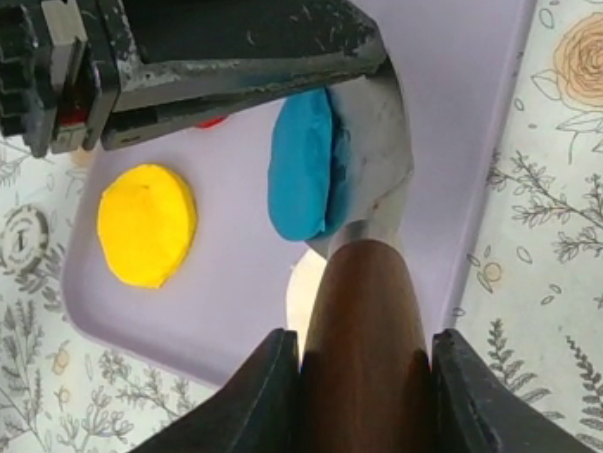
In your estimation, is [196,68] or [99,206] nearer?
[196,68]

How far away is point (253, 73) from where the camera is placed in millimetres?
192

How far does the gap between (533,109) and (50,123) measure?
0.620ft

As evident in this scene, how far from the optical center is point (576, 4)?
0.29m

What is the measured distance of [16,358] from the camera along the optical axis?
43.8 centimetres

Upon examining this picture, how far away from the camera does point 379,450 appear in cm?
11.2

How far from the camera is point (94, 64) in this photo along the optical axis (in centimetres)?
16.1

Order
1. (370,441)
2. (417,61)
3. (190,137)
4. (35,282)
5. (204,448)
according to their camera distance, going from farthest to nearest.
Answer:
(35,282)
(190,137)
(417,61)
(370,441)
(204,448)

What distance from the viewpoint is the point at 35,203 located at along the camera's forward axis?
456 mm

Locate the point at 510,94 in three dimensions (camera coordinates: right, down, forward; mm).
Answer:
(85, -54, 299)

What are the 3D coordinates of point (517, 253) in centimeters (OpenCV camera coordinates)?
(8.4, 1.0, 28.4)

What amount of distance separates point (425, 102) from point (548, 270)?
3.60 inches

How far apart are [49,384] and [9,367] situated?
3.6cm

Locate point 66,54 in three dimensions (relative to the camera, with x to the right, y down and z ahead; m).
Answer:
(-0.047, -0.035, 0.157)

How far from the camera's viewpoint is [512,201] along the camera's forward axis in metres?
0.29

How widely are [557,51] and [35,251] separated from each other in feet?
1.01

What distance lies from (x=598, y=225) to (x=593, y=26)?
0.261 ft

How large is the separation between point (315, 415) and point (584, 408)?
0.17 m

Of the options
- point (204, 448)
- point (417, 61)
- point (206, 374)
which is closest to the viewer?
point (204, 448)

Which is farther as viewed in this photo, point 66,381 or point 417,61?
point 66,381

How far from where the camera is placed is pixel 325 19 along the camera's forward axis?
206mm

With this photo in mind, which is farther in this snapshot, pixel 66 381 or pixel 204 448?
pixel 66 381

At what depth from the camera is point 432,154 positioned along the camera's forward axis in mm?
313
